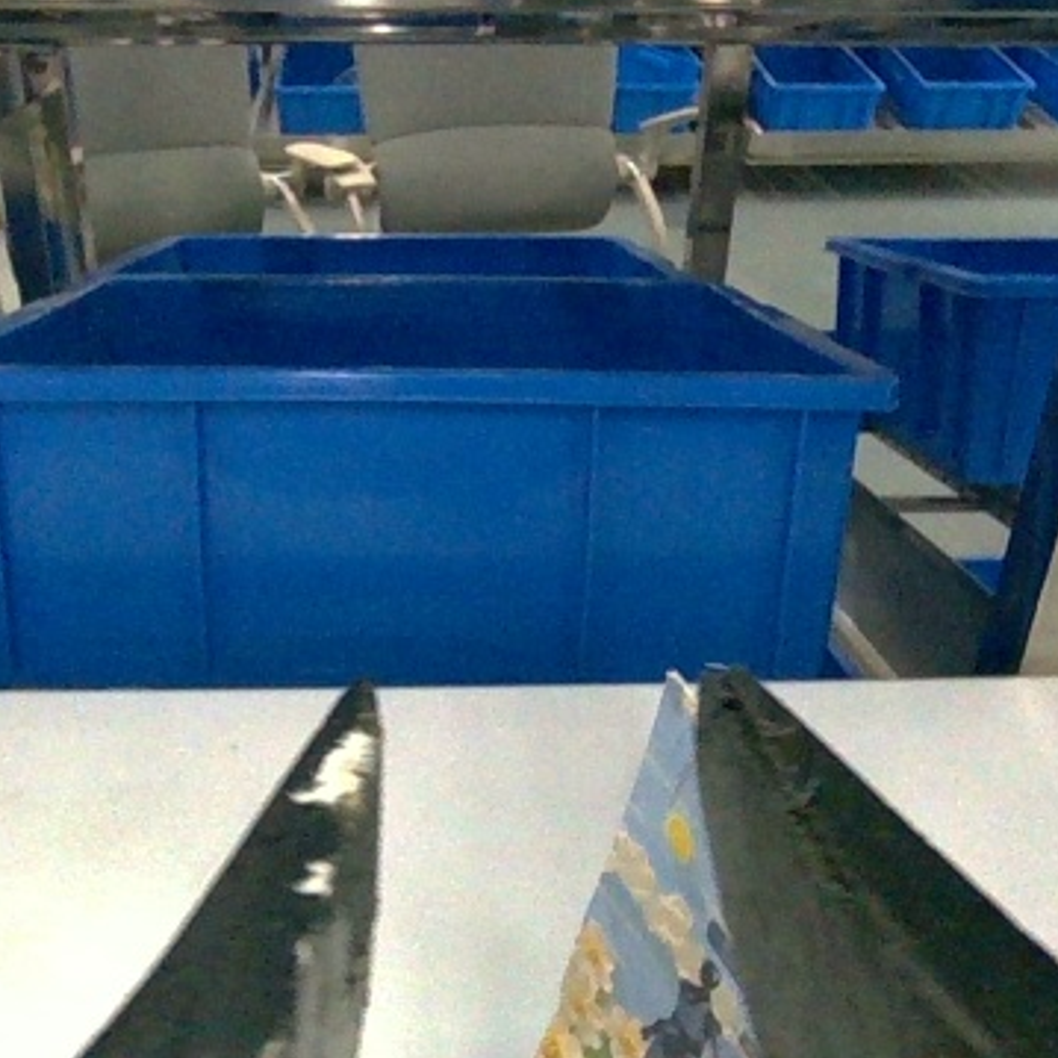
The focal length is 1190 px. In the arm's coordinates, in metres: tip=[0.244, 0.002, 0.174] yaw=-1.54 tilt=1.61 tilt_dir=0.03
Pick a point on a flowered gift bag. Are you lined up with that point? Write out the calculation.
Flowered gift bag: pixel (646, 1050)
Going straight down, the gripper lands: below the picture
Gap right in the picture ~ 0.043 m
Gap up in the picture ~ 0.117 m
Picture right, in the arm's axes = (cos(yaw), sin(yaw)) = (cos(-1.54), sin(-1.54)) = (0.031, -1.000)
Picture up, in the arm's axes = (-sin(yaw), cos(yaw)) = (1.000, 0.031)
Move = gap right * picture right + gap up * picture up = 0.043 * (0.031, -1.000) + 0.117 * (1.000, 0.031) = (0.118, -0.039) m
Target = tip + move = (0.244, 0.002) + (0.118, -0.039) = (0.362, -0.037) m
Distance to move = sqrt(0.118**2 + (-0.039)**2) = 0.124 m
Lined up (within 0.02 m)? 0.124 >= 0.02, so no
